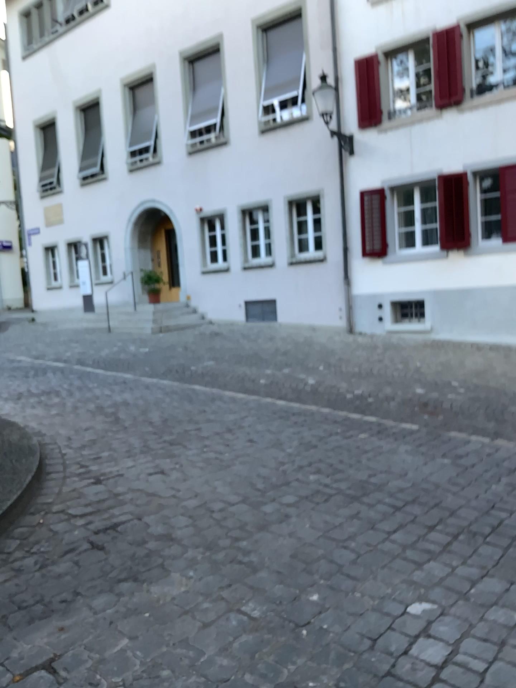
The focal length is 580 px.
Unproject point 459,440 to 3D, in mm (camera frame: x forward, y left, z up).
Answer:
(4816, -1685, -867)

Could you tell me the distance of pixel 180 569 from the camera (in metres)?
2.58

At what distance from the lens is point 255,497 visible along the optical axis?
3500mm

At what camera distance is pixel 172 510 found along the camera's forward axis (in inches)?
128

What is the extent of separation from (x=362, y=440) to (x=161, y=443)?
5.51 ft

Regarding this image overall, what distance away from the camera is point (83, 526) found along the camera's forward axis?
9.86 ft

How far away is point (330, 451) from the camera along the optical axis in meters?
4.55

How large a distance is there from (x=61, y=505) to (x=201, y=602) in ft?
4.25

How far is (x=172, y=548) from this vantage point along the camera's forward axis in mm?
2787

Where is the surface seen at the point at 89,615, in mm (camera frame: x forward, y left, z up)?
(2230, 647, -1074)

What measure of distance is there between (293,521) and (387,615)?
94 centimetres

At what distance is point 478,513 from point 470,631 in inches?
47.7

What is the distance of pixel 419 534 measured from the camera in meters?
3.00

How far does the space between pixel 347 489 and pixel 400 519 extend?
0.52 metres

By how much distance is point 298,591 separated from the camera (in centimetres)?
243

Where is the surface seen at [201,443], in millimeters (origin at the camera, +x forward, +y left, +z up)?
(4684, 447, -865)

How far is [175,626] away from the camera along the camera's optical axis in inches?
85.4
